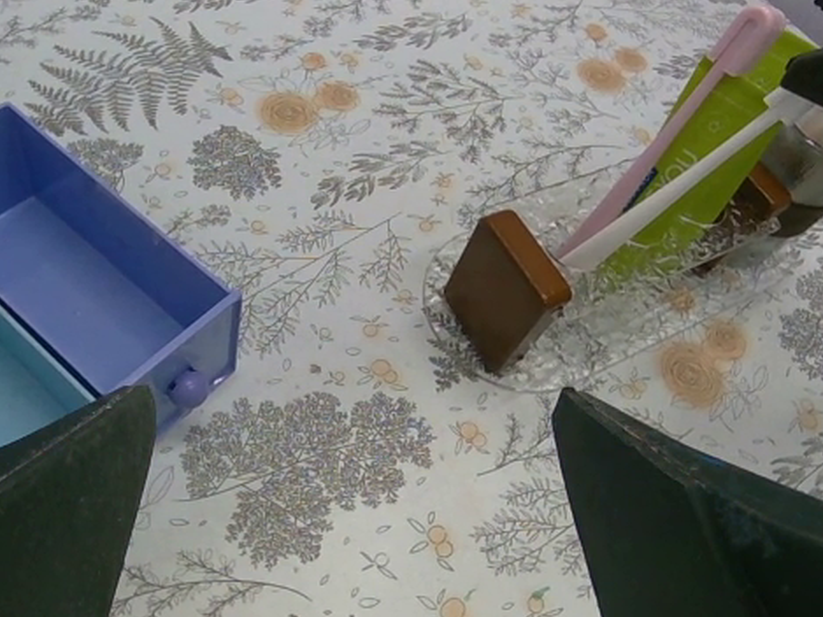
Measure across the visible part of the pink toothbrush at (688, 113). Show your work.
Real size: about 12.9 cm
Endpoints: (589, 238), (773, 8)
Size in pixels = sqrt((773 - 589)^2 + (238 - 8)^2) = 295 px
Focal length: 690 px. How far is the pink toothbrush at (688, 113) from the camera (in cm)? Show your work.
Distance from the camera = focal length * real size / size in pixels = 690 * 12.9 / 295 = 30.2 cm
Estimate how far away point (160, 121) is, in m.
0.452
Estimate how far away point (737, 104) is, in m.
0.308
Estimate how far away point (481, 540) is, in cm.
35.0
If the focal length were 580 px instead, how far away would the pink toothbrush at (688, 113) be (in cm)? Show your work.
Distance from the camera = focal length * real size / size in pixels = 580 * 12.9 / 295 = 25.4 cm
